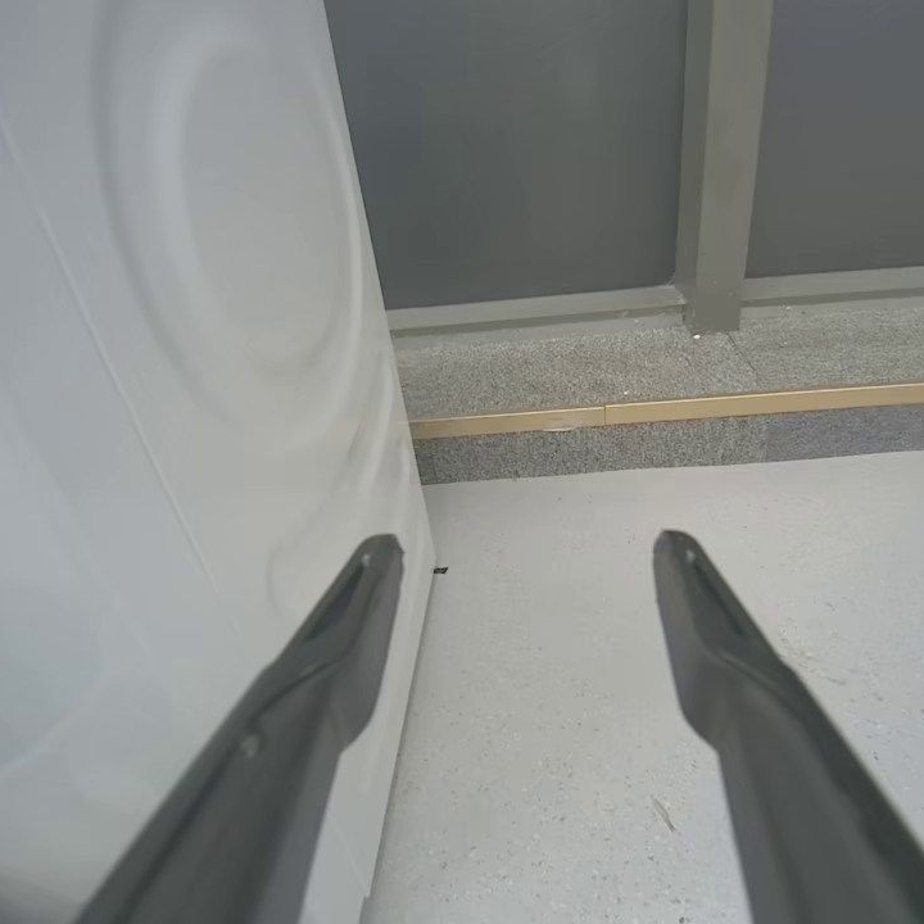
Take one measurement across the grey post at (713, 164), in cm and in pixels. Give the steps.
Real size ≈ 10.6 cm
Edges: (682, 163), (756, 167)
Size in the image = √((756 - 682)² + (167 - 163)²) = 74 px
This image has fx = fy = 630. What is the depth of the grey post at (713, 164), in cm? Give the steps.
Distance from the camera = focal length × real size / size in the image = 630 × 10.6 / 74 = 90.2 cm
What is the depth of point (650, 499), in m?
0.879
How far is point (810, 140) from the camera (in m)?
0.944
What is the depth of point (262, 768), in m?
0.068
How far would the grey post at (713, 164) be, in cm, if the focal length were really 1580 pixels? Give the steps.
Distance from the camera = focal length × real size / size in the image = 1580 × 10.6 / 74 = 226.3 cm
